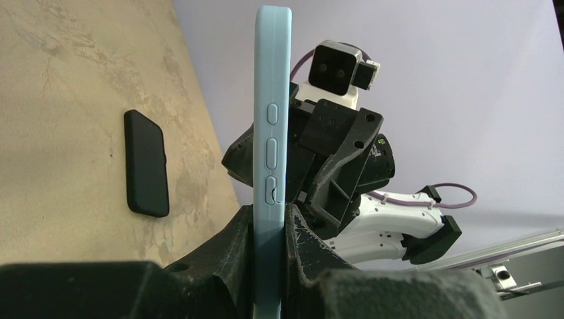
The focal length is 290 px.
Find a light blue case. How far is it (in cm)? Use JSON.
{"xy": [273, 26], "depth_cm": 8.9}
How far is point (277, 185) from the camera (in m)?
0.101
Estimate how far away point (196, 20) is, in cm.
77.4
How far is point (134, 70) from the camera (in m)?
0.457
